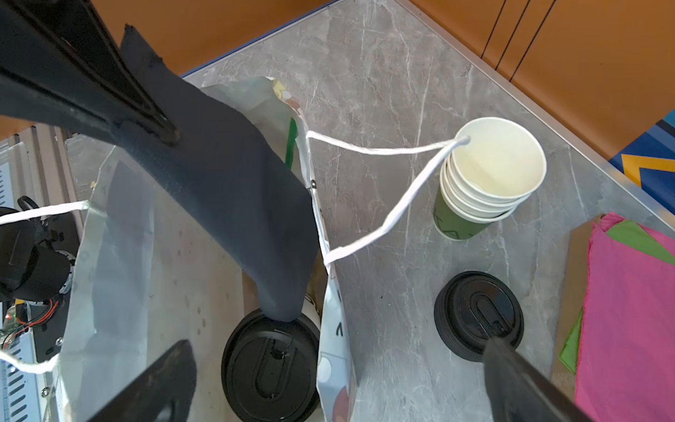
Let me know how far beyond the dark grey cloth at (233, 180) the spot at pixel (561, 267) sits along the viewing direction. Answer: 25.9 centimeters
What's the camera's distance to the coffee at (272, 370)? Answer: 25.2 centimeters
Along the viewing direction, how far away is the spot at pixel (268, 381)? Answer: 25.2 centimeters
